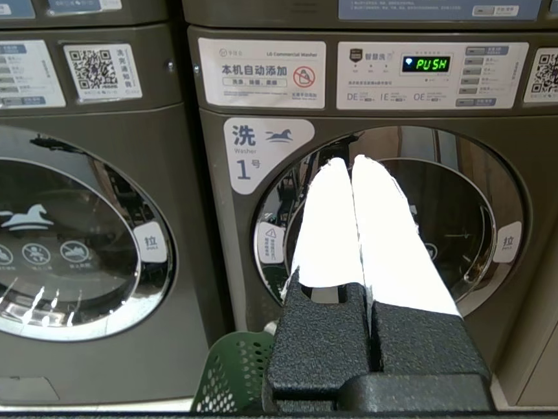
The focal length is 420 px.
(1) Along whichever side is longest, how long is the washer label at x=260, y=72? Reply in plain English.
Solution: 19 cm end to end.
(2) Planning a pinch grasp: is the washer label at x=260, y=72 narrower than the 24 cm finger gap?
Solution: Yes
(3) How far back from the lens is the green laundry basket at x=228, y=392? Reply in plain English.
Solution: About 103 cm.
